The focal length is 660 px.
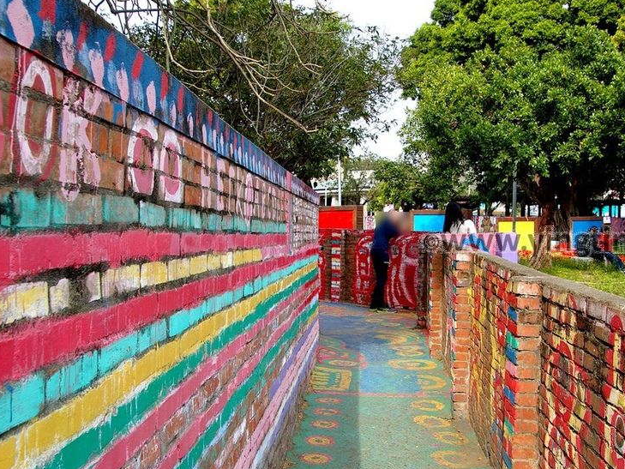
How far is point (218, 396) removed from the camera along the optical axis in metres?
2.95

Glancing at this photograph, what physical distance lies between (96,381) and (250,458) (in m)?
2.24

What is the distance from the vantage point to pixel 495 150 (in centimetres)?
1853

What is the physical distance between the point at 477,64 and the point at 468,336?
19.5m

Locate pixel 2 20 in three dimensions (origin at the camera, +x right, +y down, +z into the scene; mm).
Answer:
(-581, -402, 1276)

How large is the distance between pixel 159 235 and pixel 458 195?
112 feet

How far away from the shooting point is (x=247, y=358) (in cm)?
369

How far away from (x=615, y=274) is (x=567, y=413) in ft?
49.9

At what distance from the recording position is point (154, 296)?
2.13 metres

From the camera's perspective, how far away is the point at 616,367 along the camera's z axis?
2468mm

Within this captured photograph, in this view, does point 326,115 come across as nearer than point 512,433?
No

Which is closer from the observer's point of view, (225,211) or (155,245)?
(155,245)

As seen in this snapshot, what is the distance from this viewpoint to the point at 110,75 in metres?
1.80

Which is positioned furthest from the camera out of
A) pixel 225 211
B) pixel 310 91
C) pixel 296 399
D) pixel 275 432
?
pixel 310 91

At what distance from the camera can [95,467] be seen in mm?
1653

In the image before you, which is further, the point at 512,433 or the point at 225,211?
the point at 512,433

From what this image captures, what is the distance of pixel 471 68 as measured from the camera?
76.2 feet

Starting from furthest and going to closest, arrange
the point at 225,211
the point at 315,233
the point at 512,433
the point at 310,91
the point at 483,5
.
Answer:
the point at 483,5 > the point at 310,91 > the point at 315,233 > the point at 512,433 > the point at 225,211

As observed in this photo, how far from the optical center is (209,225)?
113 inches

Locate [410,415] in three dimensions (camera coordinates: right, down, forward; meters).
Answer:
(0.96, 1.78, 6.45)

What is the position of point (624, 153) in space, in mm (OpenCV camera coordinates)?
(9013, -2355, 18688)

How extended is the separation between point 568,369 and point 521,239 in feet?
67.6

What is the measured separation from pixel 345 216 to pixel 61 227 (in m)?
22.0
